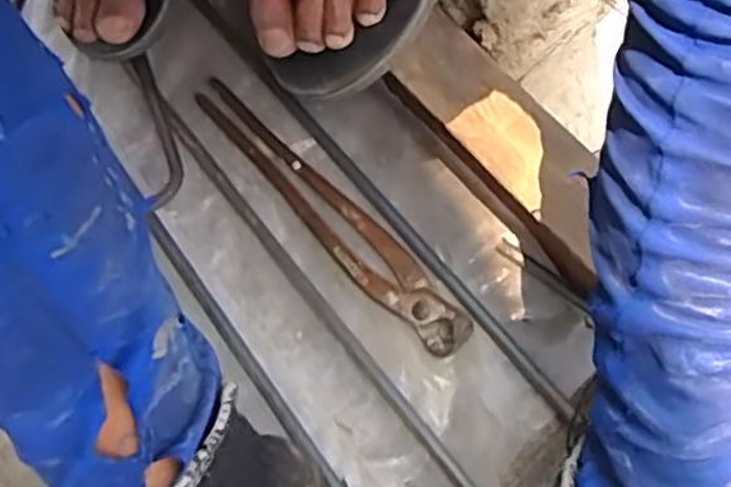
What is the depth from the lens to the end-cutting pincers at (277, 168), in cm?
47.4
